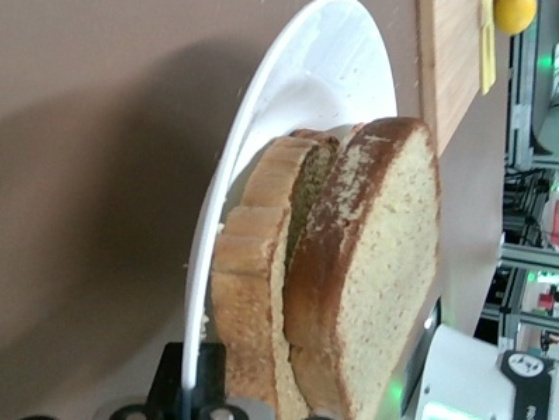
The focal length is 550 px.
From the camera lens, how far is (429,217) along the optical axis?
0.237 meters

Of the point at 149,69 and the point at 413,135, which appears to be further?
the point at 149,69

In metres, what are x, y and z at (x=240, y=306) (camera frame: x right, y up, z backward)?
(-0.011, -0.027, -0.155)

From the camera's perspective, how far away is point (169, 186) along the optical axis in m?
0.249

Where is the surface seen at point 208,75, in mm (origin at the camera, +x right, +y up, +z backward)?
(-35, 67, -264)

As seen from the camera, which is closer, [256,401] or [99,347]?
[256,401]

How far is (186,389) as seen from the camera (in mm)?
135

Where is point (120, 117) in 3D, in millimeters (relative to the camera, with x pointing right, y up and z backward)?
(-65, 38, -215)

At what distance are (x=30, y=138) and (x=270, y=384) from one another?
0.371 feet

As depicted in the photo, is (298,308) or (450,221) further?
(450,221)

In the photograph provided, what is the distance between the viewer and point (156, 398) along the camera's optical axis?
131mm

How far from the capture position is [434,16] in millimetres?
580

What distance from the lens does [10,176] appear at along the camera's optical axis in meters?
0.174

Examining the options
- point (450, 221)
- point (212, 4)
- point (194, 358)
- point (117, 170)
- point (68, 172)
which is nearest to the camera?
point (194, 358)

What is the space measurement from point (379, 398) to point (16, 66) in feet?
0.603

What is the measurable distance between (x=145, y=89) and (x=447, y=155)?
594mm

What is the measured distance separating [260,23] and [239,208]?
166mm

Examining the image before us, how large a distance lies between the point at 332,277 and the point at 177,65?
0.132 meters

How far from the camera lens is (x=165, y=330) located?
0.846 feet

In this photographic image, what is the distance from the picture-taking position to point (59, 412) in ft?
0.680

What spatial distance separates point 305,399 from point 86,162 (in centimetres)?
11.7

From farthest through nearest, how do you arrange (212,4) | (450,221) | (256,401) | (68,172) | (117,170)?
(450,221)
(212,4)
(117,170)
(68,172)
(256,401)

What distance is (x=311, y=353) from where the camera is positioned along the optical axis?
0.172 meters
